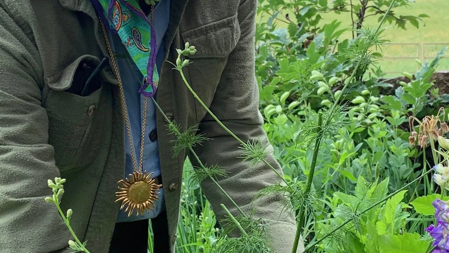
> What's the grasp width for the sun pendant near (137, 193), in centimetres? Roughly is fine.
I'd estimate 7 cm.
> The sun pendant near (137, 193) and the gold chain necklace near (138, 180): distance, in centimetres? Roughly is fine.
Straight line: 2 cm.
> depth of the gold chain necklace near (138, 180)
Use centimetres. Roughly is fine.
Depth: 151 cm.
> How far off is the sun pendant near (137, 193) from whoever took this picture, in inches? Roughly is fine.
Around 59 in.
